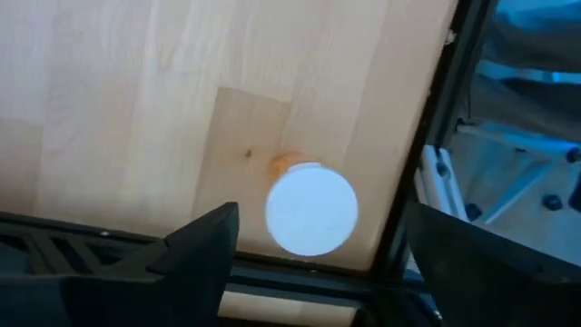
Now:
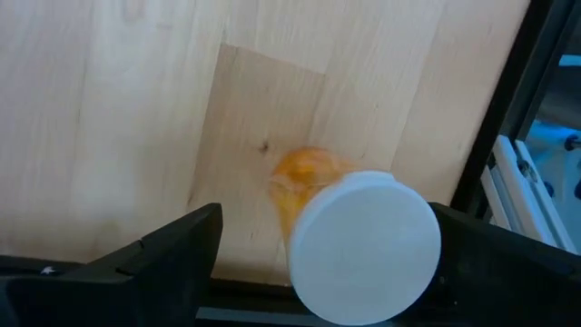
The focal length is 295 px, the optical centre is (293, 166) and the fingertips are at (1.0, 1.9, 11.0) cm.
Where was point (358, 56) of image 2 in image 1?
[313, 90]
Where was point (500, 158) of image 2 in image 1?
[425, 162]
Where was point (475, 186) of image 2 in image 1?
[411, 185]
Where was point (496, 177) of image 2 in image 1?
[423, 177]
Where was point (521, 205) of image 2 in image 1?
[434, 196]
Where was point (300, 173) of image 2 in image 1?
[270, 170]
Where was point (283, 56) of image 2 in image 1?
[260, 92]
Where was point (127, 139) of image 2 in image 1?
[157, 148]
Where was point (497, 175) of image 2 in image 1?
[424, 176]
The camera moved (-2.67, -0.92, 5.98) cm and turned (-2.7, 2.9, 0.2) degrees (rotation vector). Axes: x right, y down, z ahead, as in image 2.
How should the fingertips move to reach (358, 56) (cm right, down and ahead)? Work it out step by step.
Match in image 1: (313, 90)
Lens distortion: small
With the camera's turn undone = (313, 90) rotated by (2.7, -2.9, -0.2) degrees = (298, 75)
Shift in x = 298 - 358 = -60 px
Pixels from centre = 298 - 293 = 5 px
Depth = (focal length * move right - pixels from centre * move ahead) / shift = (295 * (-2.67) - 5 * 5.98) / (-60) = (-787.65 - 29.9) / (-60) = -817.55 / (-60) = 13.6 cm
Right of the camera = (x - centre x) * depth / focal length = (358 - 293) * 13.6 / 295 = 3.0 cm
Down from the camera = (y - centre y) * depth / focal length = (56 - 166) * 13.6 / 295 = -5.1 cm
From the fingertips = (right, down, depth) - fingertips = (3.0, -5.1, 13.6) - (1.0, 1.9, 11.0) = (2.0, -7.0, 2.6) cm
Would the fingertips close on that exact spot? no
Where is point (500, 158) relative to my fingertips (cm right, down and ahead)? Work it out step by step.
Match in image 1: (425, 162)
Lens distortion: small
With the camera's turn undone = (425, 162) rotated by (2.7, -2.9, -0.2) degrees = (408, 148)
Shift in x = 408 - 500 = -92 px
Pixels from centre = 408 - 293 = 115 px
Depth = (focal length * move right - pixels from centre * move ahead) / shift = (295 * (-2.67) - 115 * 5.98) / (-92) = (-787.65 - 687.7) / (-92) = -1475.35 / (-92) = 16.0 cm
Right of the camera ~ 11.4 cm
Down from the camera ~ -0.4 cm
From the fingertips = (right, down, depth) - fingertips = (11.4, -0.4, 16.0) - (1.0, 1.9, 11.0) = (10.4, -2.3, 5.0) cm
Would the fingertips close on that exact spot? no
